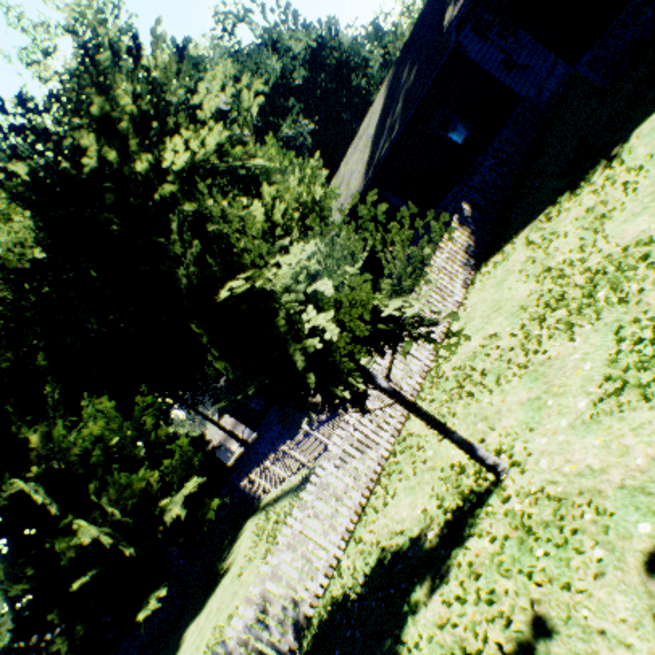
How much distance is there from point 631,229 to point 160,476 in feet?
71.1

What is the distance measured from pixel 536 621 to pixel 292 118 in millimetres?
33477

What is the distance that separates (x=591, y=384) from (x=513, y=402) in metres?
1.58

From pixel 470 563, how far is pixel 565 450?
1.70 meters

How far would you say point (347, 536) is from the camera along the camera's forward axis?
9.99m

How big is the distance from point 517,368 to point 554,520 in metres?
3.41

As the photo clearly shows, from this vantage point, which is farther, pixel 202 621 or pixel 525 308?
pixel 202 621

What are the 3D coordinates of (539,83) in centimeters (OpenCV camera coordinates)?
(803, -921, 2015)

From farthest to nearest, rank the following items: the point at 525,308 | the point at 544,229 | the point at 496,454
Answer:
the point at 544,229 > the point at 525,308 > the point at 496,454

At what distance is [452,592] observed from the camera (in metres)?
5.91

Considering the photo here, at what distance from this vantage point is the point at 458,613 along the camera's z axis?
5.43 m

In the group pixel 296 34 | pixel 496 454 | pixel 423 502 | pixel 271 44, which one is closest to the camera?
pixel 496 454

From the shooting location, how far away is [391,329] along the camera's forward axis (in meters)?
6.43

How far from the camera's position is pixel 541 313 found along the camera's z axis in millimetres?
8783

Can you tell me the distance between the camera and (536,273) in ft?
33.7

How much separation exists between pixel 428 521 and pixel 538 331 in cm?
351

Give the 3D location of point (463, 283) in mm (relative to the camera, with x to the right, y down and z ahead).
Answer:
(3716, -1179, 14247)

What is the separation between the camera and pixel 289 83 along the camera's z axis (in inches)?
1466

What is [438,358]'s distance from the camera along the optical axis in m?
12.5

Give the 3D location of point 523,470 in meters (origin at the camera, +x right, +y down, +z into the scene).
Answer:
(2.35, 1.73, 6.17)

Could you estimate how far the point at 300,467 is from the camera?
18796mm

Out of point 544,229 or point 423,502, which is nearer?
point 423,502

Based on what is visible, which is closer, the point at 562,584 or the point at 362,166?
the point at 562,584
